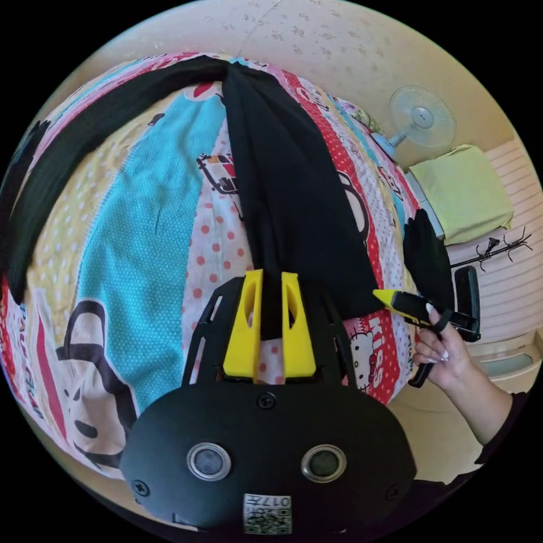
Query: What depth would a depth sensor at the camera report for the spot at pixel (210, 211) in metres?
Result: 0.145
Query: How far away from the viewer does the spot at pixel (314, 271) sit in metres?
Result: 0.180
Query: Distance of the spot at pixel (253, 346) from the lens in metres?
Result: 0.072
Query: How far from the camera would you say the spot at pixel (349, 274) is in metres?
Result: 0.204
